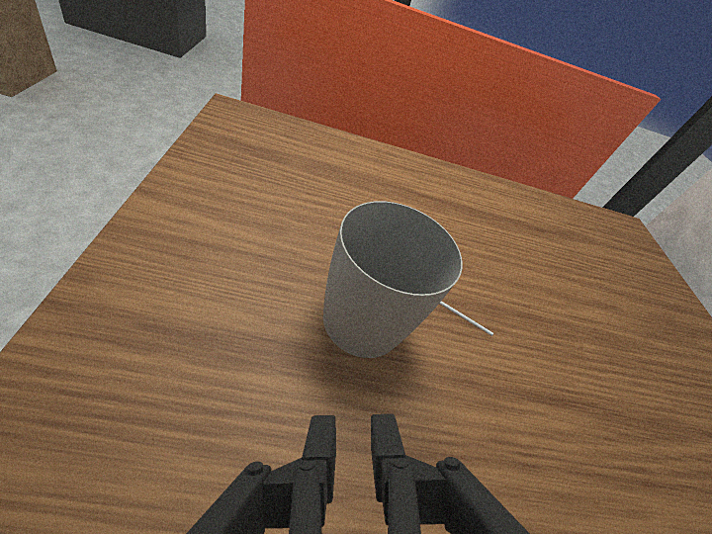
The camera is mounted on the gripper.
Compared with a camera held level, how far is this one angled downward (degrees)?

46 deg.

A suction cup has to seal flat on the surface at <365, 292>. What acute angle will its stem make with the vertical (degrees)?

89 deg.

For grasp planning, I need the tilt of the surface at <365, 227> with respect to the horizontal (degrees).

87 deg.

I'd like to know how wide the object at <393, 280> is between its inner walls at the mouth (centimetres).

8.7 centimetres.

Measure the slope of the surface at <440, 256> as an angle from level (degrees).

88 deg.

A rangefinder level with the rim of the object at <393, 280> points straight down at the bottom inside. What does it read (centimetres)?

9.3 centimetres.

